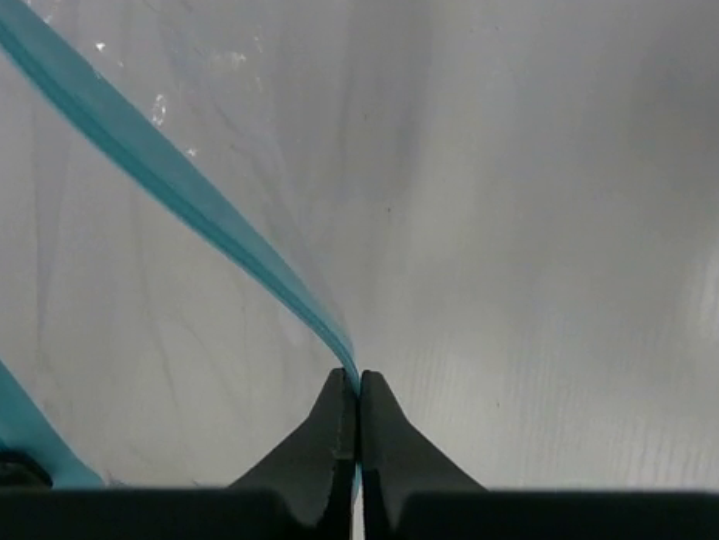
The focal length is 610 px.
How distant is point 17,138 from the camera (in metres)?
0.440

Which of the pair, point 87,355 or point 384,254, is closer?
point 384,254

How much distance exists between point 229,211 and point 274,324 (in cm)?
7.1

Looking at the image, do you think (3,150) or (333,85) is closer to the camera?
(333,85)

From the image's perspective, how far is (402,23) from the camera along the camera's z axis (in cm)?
30.0

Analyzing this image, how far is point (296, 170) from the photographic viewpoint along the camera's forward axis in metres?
0.335

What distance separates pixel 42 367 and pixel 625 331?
406 mm

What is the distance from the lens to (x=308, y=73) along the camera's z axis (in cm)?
32.7

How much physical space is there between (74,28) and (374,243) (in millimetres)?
257

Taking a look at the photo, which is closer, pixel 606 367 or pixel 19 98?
pixel 606 367

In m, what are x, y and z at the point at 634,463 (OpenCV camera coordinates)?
(0.123, 0.087, 0.264)

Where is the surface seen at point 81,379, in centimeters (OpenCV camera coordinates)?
(-20.1, 7.9, 43.3)

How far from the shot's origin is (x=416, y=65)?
11.76 inches

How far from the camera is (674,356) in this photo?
254 mm

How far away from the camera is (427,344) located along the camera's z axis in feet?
1.006

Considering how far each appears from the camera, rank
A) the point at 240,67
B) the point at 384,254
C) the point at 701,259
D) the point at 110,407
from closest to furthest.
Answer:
1. the point at 701,259
2. the point at 384,254
3. the point at 240,67
4. the point at 110,407

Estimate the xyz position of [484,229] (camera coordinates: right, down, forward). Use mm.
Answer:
(59, -19, 289)

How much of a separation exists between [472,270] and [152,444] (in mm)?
255

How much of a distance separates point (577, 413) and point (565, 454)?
0.068 ft

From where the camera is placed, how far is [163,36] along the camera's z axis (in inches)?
14.58

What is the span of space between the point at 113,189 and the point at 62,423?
185mm

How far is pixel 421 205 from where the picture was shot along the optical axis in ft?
0.993

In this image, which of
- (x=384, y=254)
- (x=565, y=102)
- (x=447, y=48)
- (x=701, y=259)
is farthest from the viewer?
(x=384, y=254)
